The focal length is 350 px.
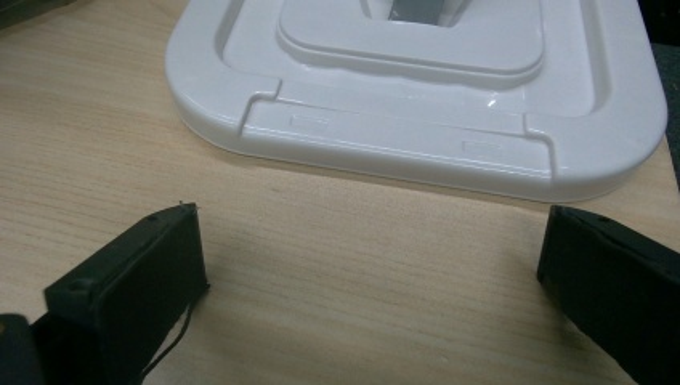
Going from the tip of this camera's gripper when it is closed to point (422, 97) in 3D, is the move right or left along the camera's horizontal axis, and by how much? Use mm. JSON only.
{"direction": "right", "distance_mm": 20}

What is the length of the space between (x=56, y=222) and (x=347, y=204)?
8.7 cm

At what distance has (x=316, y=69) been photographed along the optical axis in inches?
4.87

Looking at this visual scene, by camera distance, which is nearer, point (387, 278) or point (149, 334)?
point (149, 334)

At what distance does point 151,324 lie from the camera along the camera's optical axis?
2.52 inches

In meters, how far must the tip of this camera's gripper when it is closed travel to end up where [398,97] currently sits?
0.040

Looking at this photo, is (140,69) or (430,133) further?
(140,69)

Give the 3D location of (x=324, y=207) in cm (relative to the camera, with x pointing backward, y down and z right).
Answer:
(-10.6, 0.5, -0.4)

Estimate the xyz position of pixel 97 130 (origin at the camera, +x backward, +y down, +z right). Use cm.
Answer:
(-11.9, -2.1, -8.4)

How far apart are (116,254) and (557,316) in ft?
0.340

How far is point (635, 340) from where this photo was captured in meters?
0.061

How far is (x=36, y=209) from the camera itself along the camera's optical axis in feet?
0.347

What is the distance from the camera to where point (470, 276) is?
3.79 inches

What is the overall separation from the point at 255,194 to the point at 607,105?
11.4cm

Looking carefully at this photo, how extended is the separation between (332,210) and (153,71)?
90mm

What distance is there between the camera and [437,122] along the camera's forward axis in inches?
4.24

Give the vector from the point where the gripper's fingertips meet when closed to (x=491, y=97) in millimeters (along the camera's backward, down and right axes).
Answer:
(-7, -39, 43)

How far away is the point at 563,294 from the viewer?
0.248 feet

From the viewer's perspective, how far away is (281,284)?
0.095m

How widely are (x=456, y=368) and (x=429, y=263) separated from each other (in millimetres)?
27

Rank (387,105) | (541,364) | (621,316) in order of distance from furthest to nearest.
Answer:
1. (387,105)
2. (541,364)
3. (621,316)

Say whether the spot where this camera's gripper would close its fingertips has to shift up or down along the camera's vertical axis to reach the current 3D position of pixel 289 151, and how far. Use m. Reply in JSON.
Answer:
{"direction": "up", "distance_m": 0.019}

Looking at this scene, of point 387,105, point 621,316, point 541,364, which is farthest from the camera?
point 387,105

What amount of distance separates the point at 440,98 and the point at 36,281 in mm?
133

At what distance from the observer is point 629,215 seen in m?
0.104

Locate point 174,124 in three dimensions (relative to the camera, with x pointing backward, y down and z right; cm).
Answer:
(-12.0, -2.4, -5.7)

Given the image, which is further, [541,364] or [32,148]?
[32,148]
